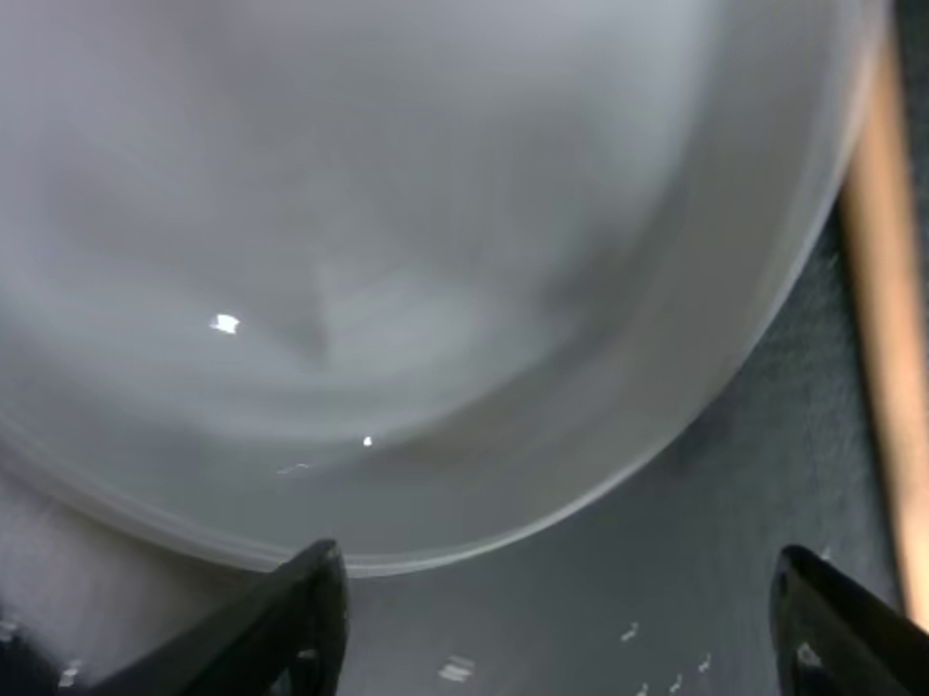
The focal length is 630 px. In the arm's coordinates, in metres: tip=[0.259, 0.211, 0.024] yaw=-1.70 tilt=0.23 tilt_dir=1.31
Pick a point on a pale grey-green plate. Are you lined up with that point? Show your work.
Pale grey-green plate: pixel (382, 252)
Going straight down, the gripper lands at: (587, 463)
Error right in the picture ≈ -0.039 m
Error up in the picture ≈ 0.039 m
Picture right, in the arm's axes = (cos(yaw), sin(yaw)) = (cos(-1.70), sin(-1.70)) = (-0.129, -0.992)
Picture up, in the arm's axes = (-sin(yaw), cos(yaw)) = (0.992, -0.129)
Move = error right × picture right + error up × picture up = -0.039 × (-0.129, -0.992) + 0.039 × (0.992, -0.129) = (0.044, 0.034) m
Goal = tip + move = (0.259, 0.211) + (0.044, 0.034) = (0.303, 0.245) m
Length of the move = √(0.044² + 0.034²) = 0.056 m
Lined up (within 0.02 m)? 0.056 ≥ 0.02, so no
